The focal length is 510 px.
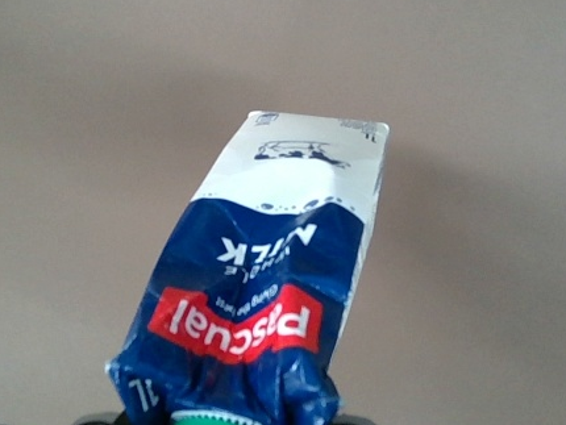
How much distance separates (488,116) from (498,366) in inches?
9.81

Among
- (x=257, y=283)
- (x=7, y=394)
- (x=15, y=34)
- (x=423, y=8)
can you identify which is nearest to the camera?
(x=257, y=283)

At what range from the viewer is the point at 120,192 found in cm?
50.6

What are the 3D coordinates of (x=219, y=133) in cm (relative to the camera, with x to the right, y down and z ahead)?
(-5.9, -7.3, 46.6)

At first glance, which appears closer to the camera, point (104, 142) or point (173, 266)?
point (173, 266)

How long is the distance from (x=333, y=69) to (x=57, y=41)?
25.5cm

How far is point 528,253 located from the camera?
18.12 inches

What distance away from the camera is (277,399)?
113mm

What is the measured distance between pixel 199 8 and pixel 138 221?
21.5cm

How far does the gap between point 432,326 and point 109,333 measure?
0.350m

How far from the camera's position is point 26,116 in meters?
0.492

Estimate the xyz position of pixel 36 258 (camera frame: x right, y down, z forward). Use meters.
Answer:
(-0.271, 0.051, 0.552)

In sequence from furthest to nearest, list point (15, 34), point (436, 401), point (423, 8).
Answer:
point (436, 401) → point (15, 34) → point (423, 8)

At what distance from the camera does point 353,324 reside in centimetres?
51.6

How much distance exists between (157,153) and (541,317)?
0.394 meters

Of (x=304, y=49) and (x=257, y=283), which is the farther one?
(x=304, y=49)

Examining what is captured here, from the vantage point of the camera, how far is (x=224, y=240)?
0.153 m

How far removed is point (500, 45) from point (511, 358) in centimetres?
29.6

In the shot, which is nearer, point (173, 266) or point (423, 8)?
point (173, 266)

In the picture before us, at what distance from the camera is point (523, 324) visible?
0.486 metres

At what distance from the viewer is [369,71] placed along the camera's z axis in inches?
16.79

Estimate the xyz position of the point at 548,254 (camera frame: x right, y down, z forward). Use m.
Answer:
(0.237, 0.038, 0.458)

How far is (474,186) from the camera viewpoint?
44.7 cm
